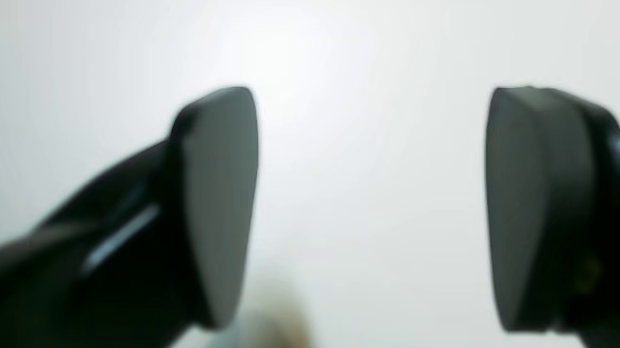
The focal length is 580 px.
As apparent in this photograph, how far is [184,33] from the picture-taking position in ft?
0.56

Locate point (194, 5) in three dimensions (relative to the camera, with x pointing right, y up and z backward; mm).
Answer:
(-33, 50, -174)

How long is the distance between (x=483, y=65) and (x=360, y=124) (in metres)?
0.06

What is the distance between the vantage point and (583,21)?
0.23 meters

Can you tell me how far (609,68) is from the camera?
0.23m

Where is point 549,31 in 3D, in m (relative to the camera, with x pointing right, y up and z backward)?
(0.097, 0.058, -0.221)

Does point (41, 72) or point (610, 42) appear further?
point (610, 42)

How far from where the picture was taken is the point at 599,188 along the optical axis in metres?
0.08

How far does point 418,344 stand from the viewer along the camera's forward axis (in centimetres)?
17.0

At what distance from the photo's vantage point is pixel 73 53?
0.16 metres

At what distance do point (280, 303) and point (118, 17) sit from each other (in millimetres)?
91

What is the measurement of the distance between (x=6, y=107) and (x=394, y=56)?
11.3 cm

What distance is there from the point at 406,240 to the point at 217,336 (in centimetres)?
6.2

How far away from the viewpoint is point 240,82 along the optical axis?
172 millimetres

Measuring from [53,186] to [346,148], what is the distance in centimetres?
8.0

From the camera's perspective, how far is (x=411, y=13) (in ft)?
0.66

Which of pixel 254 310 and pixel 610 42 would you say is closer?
pixel 254 310

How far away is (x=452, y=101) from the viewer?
0.20 m

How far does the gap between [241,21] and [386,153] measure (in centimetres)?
6.0

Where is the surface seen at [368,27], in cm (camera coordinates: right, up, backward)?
(2.0, 5.0, -19.2)

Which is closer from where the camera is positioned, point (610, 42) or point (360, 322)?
point (360, 322)
